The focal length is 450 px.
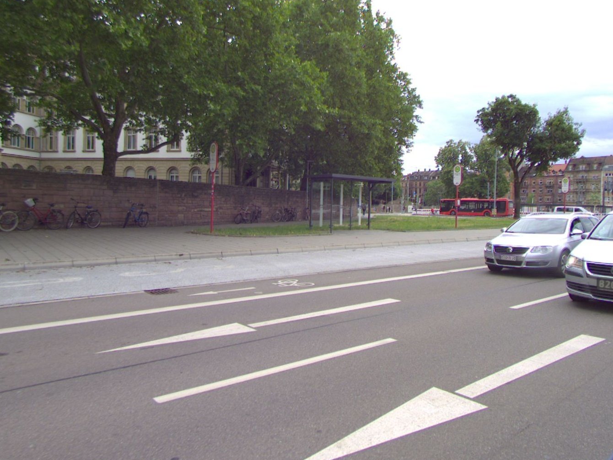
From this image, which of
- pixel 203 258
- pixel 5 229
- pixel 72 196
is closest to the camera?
pixel 203 258

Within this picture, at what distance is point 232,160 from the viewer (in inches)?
1430

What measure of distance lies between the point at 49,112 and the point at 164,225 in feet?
37.7

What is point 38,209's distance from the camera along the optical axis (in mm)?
16745

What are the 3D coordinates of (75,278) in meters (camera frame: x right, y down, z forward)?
(-4.71, 0.96, 9.03)

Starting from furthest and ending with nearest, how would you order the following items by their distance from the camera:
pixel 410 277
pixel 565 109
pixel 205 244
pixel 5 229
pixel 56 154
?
pixel 56 154 → pixel 565 109 → pixel 5 229 → pixel 205 244 → pixel 410 277

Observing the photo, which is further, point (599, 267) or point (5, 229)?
point (5, 229)

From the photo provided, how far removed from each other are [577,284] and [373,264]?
5685 millimetres

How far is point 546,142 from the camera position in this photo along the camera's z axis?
39.7m

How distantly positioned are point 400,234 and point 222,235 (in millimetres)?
8170

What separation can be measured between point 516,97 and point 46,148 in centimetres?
5352

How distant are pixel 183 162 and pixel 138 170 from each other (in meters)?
5.92

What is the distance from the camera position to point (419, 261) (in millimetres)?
13827

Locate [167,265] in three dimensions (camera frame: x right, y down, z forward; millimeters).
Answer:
(-3445, 851, 11094)

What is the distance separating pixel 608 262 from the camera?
7244 mm

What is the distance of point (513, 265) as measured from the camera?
1113cm

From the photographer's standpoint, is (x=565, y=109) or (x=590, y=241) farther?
(x=565, y=109)

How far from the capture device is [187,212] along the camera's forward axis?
2365 cm

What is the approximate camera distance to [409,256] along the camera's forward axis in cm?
1492

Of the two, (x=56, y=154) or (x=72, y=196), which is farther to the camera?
(x=56, y=154)

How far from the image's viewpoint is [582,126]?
4023 cm

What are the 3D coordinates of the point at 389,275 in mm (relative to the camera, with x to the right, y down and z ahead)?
(1924, 1014, 10817)

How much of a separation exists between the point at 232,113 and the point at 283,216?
1447 cm
